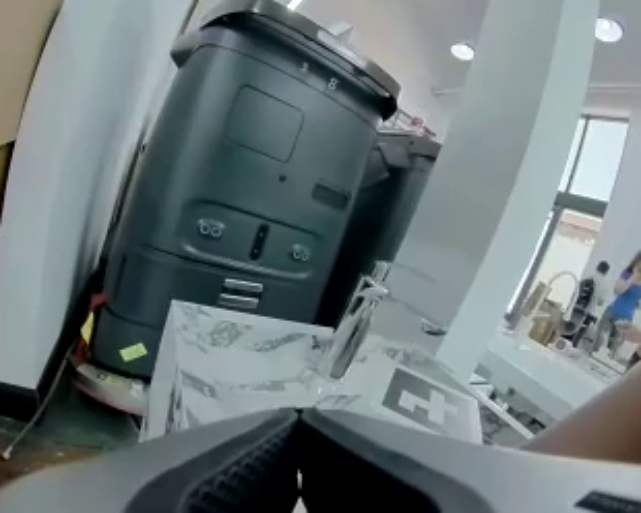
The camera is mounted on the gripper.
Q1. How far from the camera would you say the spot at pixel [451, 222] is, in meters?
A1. Around 0.689 meters.

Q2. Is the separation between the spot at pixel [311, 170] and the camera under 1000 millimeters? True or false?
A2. true

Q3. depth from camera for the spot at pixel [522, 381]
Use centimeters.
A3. The depth is 69.3 centimeters.

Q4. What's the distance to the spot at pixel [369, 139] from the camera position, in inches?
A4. Looks like 31.0 inches.

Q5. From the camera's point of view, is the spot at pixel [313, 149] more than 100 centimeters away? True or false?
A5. false

